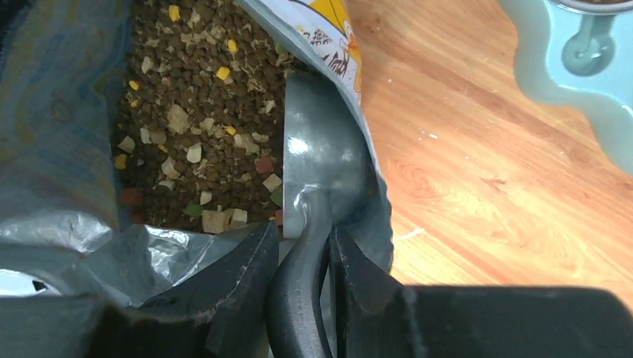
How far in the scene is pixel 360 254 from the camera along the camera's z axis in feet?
0.350

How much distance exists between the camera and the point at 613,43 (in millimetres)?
275

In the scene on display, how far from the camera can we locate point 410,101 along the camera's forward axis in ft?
1.224

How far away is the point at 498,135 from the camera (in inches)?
14.04

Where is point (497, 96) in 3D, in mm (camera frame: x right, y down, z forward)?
(169, -77, 350)

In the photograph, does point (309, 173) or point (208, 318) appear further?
point (309, 173)

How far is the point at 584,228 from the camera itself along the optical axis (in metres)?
0.352

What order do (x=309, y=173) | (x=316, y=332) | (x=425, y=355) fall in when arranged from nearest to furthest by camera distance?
(x=425, y=355)
(x=316, y=332)
(x=309, y=173)

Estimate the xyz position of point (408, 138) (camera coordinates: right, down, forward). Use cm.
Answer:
(9.3, -4.1, 38.1)

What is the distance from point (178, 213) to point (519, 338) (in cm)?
30.9

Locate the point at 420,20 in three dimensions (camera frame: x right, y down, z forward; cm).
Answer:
(9.8, -14.9, 35.5)

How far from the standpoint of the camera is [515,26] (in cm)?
33.3

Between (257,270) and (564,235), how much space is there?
1.190 ft

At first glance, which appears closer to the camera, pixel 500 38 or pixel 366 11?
pixel 500 38

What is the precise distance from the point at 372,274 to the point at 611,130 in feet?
1.062

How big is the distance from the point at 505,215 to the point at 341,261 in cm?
32.3

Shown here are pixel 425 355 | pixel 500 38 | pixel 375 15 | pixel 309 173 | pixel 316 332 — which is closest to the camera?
pixel 425 355

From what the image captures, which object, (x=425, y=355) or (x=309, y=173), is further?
(x=309, y=173)

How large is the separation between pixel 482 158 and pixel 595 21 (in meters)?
0.138

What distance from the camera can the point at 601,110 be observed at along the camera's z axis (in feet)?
0.984

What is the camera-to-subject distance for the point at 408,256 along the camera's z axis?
407 millimetres

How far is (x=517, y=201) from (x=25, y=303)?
39.8cm

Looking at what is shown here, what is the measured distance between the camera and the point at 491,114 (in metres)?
0.355
